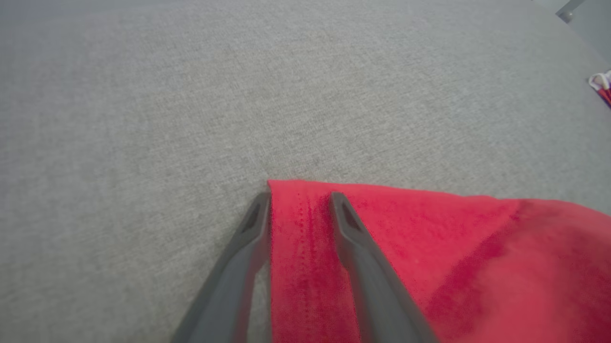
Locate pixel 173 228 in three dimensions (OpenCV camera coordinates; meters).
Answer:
(-0.048, 0.016, 0.084)

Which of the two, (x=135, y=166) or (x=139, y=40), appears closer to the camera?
(x=135, y=166)

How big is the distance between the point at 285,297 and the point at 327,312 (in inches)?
0.65

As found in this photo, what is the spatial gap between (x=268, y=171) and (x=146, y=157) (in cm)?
4.9

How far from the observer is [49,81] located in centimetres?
9.7

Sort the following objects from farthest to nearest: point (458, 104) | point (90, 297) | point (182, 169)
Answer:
point (458, 104) → point (182, 169) → point (90, 297)

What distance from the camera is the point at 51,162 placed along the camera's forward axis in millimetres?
83

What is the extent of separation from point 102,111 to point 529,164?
0.243 metres

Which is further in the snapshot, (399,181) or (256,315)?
(399,181)

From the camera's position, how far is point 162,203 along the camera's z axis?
0.086m

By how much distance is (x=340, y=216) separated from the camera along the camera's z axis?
8.8 cm

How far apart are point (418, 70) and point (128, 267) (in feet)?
0.624

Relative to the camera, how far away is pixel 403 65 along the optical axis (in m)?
0.155

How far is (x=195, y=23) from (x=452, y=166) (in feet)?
0.550

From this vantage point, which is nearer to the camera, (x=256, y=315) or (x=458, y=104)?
(x=256, y=315)

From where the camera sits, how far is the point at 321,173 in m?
0.106

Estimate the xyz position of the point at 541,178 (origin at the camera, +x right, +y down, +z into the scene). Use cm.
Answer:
(15.5, -0.3, 14.9)

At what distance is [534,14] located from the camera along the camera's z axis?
0.292m

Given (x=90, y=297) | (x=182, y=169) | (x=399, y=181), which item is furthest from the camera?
(x=399, y=181)

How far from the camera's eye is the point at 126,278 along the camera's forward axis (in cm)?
7.5

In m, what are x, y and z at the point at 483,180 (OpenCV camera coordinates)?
(0.102, -0.002, 0.132)

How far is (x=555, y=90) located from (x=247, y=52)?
0.282 meters

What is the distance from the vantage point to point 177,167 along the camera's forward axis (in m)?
0.093
